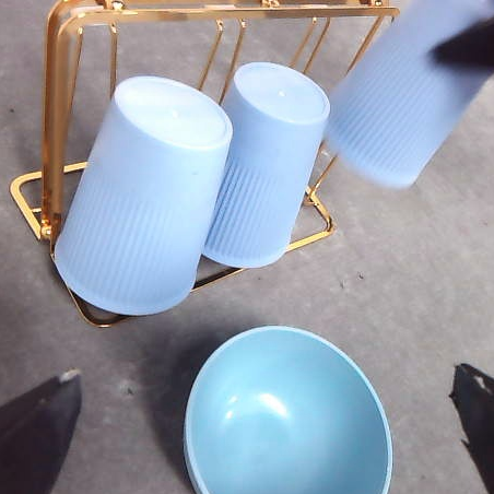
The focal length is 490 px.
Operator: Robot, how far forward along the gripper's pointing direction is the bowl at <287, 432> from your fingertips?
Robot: ~15.0 cm
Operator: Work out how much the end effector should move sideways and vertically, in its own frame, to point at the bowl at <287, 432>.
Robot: Right: 1.1 cm / down: 13.8 cm
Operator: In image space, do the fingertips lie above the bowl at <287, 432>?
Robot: Yes
